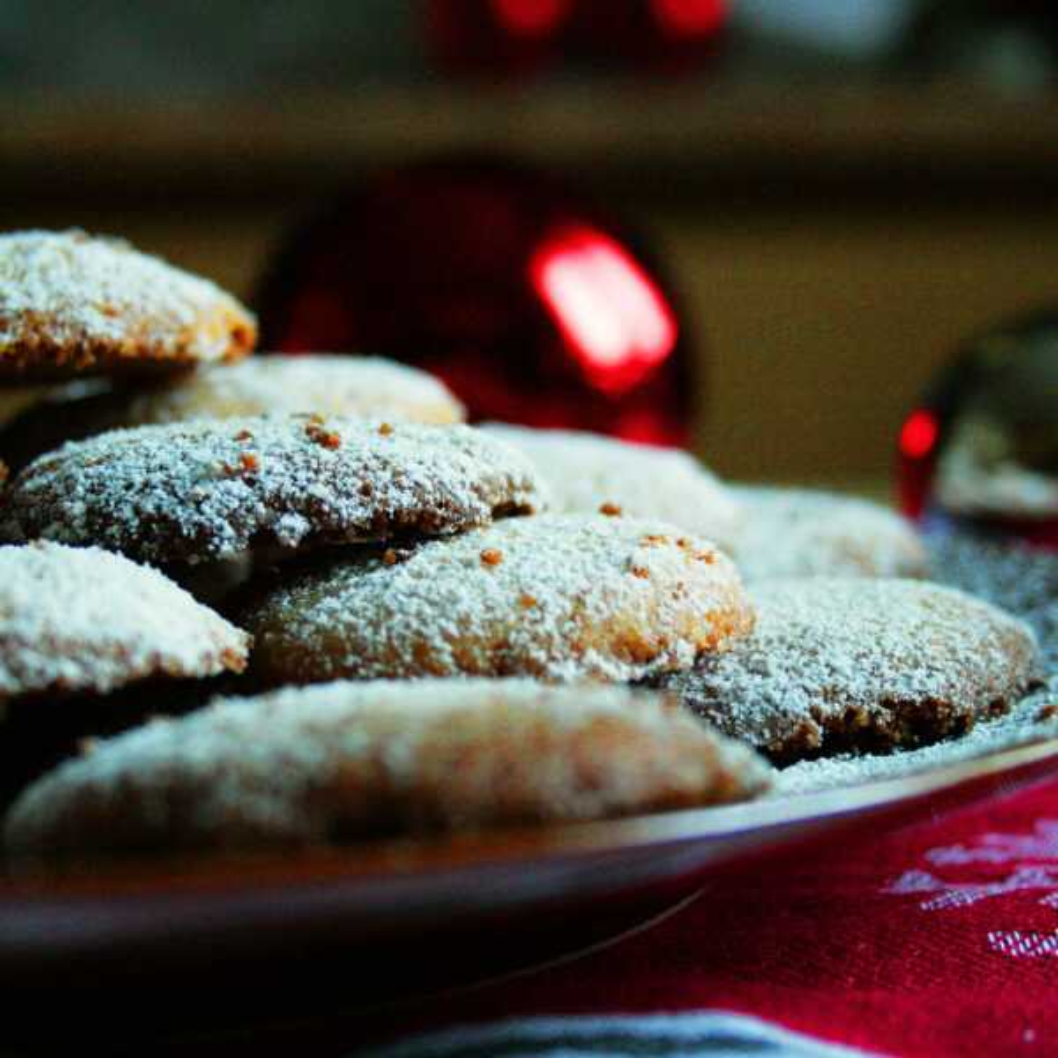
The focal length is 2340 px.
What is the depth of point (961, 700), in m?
0.238
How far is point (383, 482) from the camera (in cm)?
23.3
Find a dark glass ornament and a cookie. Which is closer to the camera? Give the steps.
Dark glass ornament: pixel (492, 297), depth ≈ 37.7 cm
Cookie: pixel (506, 607), depth ≈ 22.4 cm
Depths: 22.4 < 37.7
Closer: cookie
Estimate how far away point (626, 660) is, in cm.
22.5
